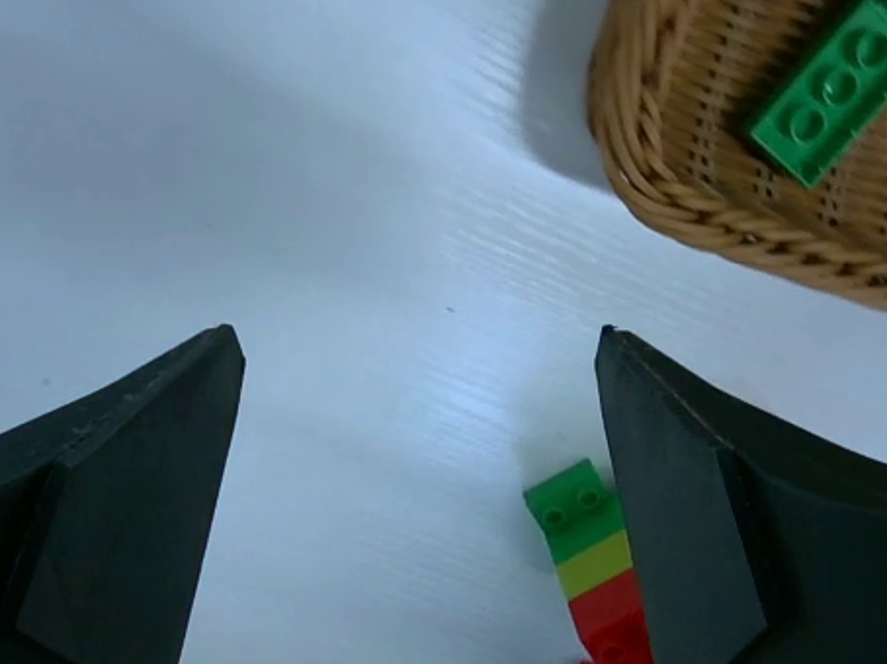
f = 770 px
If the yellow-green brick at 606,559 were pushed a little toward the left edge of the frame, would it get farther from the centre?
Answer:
no
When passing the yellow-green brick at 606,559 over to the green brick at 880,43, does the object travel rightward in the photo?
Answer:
yes
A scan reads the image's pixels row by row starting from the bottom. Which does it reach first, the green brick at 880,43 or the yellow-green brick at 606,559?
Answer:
the yellow-green brick
